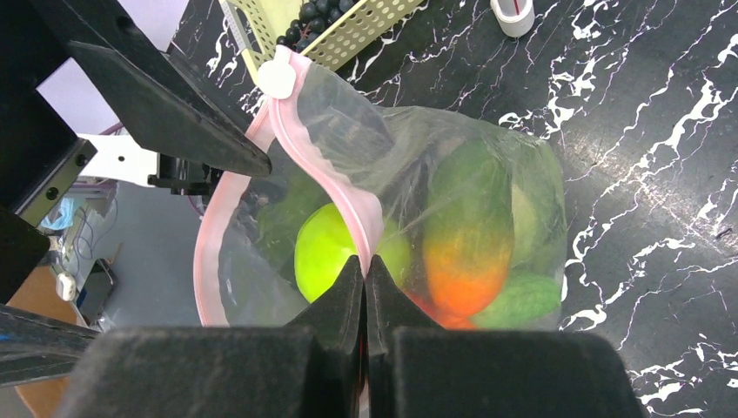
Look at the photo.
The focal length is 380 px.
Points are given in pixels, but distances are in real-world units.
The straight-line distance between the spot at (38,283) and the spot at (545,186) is 50in.
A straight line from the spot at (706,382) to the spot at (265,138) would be 17in long.
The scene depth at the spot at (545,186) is 15in.
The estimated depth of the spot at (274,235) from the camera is 9in.
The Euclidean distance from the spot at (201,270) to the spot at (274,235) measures 2in.
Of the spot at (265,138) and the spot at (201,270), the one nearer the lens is the spot at (265,138).
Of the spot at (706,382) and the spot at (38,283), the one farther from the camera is the spot at (38,283).
